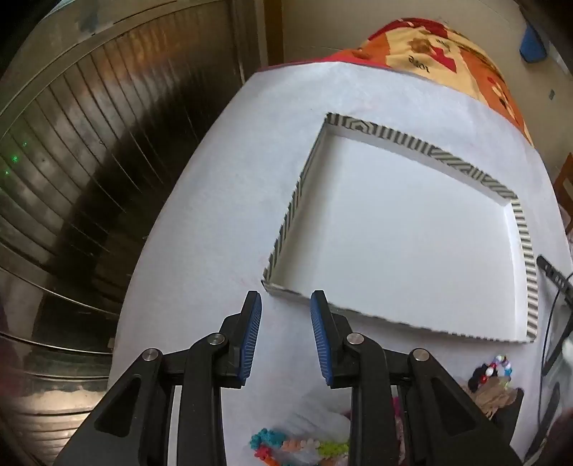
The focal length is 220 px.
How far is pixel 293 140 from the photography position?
26.3 centimetres

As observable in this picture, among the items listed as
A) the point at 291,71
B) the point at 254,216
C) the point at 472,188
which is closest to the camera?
the point at 254,216

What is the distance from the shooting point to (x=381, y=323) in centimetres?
15.1

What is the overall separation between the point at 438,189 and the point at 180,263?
0.314m

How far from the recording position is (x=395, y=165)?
0.806 ft

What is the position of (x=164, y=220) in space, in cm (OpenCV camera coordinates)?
(-13.3, -2.2, 21.3)

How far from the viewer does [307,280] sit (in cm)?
18.5

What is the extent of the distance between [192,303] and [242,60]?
598 millimetres

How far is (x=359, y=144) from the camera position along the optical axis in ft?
0.855

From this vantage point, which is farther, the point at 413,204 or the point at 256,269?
the point at 413,204

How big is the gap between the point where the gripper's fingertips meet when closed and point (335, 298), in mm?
65

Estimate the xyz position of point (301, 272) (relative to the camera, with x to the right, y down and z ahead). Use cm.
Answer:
(1.3, 2.8, 18.8)

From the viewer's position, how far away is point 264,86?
0.320m

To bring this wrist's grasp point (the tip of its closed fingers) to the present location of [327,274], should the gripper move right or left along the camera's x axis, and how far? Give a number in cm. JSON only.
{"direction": "right", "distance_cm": 3.6}

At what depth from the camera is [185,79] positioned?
29.5 centimetres

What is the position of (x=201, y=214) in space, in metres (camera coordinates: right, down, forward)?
(-0.089, -0.028, 0.216)

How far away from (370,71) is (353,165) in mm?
230

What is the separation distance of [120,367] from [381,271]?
10.80 inches

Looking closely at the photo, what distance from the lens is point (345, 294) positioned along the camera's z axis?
0.180 metres

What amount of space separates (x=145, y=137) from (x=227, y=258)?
0.837 feet

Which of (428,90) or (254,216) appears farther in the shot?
(428,90)

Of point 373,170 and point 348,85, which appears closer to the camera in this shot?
point 373,170

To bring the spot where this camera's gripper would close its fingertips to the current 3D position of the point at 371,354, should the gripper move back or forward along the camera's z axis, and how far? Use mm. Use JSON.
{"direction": "back", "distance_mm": 63}

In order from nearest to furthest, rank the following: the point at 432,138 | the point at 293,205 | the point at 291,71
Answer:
the point at 293,205
the point at 432,138
the point at 291,71

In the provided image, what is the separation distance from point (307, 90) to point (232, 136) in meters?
0.158

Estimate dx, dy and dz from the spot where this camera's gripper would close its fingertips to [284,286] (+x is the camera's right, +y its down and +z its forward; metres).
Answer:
(-0.001, 0.004, 0.052)

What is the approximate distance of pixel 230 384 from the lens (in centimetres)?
6.6
